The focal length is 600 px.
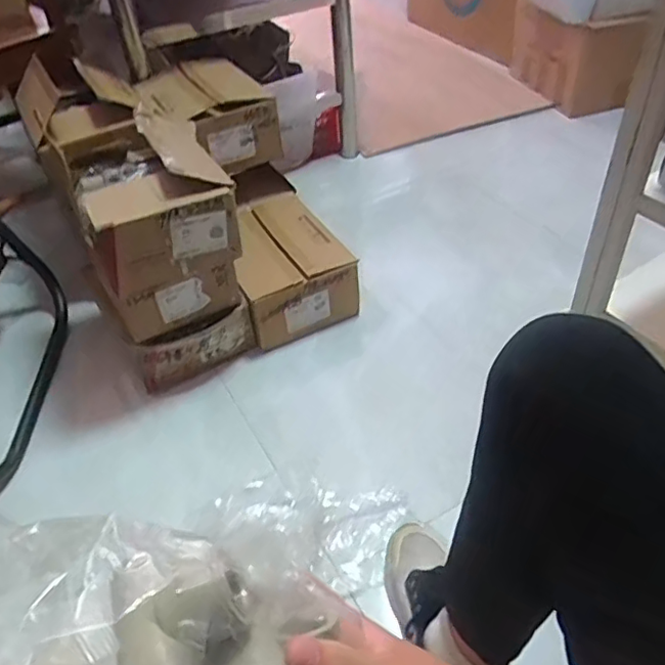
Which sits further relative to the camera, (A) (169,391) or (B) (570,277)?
(B) (570,277)

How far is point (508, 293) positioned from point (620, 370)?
3.555 ft

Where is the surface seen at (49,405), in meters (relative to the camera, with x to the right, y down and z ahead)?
(-0.524, 0.135, 1.110)

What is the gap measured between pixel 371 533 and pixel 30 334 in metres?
0.855

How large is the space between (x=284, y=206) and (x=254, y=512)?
717mm

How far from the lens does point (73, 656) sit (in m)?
0.234

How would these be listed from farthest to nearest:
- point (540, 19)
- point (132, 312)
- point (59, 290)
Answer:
1. point (540, 19)
2. point (59, 290)
3. point (132, 312)

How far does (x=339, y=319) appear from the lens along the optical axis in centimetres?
122.3

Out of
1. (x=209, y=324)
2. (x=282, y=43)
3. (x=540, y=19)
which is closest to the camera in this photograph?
(x=209, y=324)

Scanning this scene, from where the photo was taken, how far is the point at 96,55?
5.274 ft

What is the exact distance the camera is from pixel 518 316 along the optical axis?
5.019 ft

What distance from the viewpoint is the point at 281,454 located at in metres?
0.999

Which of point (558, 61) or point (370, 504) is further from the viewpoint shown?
point (558, 61)

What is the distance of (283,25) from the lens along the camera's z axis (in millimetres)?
1791

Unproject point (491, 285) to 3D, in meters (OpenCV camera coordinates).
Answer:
(0.394, -0.115, 1.484)

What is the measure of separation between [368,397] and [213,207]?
399 mm

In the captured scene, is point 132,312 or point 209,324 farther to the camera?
point 209,324

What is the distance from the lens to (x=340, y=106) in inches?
66.70

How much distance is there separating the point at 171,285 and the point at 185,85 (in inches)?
20.68

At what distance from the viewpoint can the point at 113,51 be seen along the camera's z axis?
1.531 m

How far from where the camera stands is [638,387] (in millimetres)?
421

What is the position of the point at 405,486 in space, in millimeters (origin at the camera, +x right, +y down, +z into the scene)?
(114, 239, 931)

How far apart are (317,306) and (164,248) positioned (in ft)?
1.127
